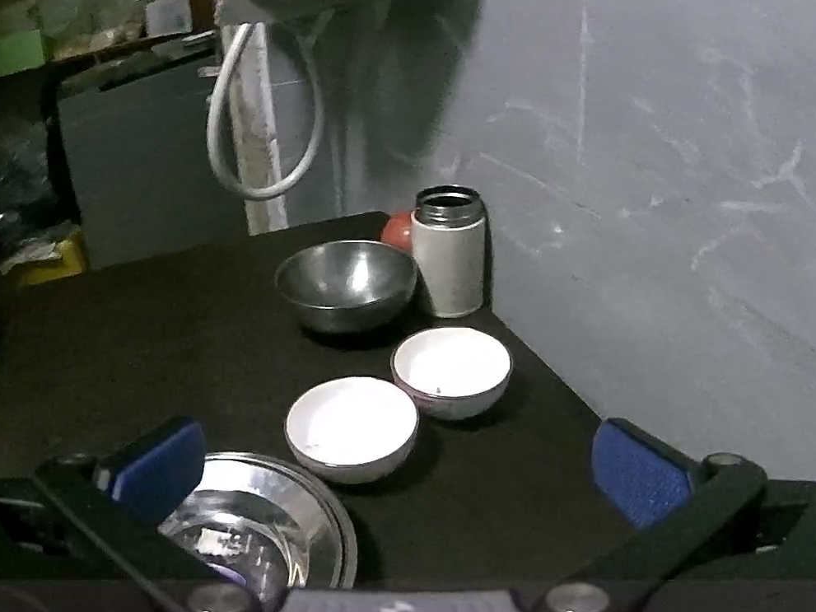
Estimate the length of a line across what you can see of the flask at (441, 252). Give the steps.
True size ≈ 6.9 cm
Edges: (411, 252), (488, 252)
Size in pixels = 488 − 411 = 77 px
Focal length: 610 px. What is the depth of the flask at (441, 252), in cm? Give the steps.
Distance from the camera = focal length × true size ÷ size in pixels = 610 × 6.9 ÷ 77 = 54.7 cm
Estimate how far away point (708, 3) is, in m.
0.263
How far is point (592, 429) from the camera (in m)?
0.419
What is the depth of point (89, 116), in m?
1.127
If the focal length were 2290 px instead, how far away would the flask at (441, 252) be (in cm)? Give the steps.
Distance from the camera = focal length × true size ÷ size in pixels = 2290 × 6.9 ÷ 77 = 205.2 cm
